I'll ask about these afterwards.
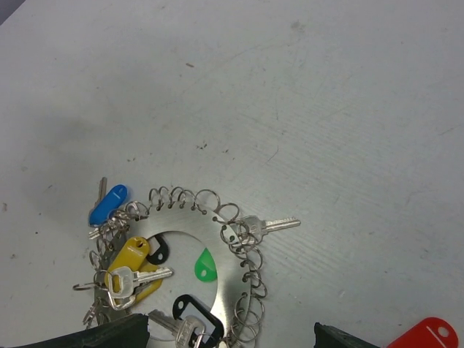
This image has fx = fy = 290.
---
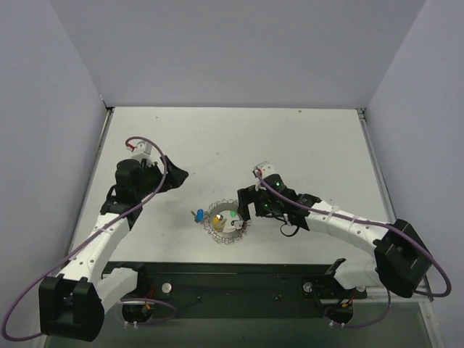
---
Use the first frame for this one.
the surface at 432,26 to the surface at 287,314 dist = 261 mm.
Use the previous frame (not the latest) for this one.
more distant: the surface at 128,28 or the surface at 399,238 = The surface at 128,28.
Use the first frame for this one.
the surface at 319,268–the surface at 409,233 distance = 68 mm.
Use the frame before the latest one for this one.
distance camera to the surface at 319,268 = 211 mm.
